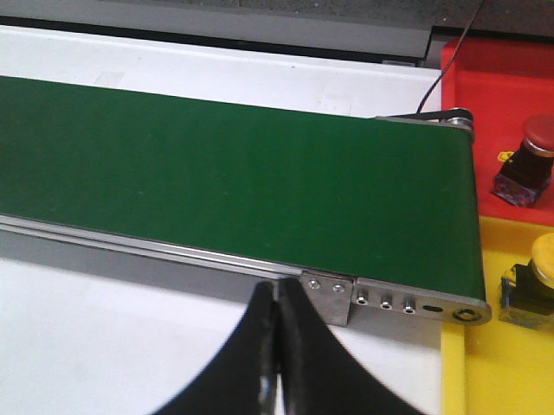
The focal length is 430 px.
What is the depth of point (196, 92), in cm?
50.1
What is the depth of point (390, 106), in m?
0.47
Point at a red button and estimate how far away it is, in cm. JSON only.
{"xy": [539, 125], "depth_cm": 32.9}
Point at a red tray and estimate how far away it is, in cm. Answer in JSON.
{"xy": [500, 79], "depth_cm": 48.2}
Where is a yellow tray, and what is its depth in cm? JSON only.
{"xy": [497, 362], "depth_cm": 29.4}
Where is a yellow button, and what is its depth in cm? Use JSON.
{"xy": [543, 245], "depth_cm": 26.4}
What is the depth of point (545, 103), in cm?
45.6
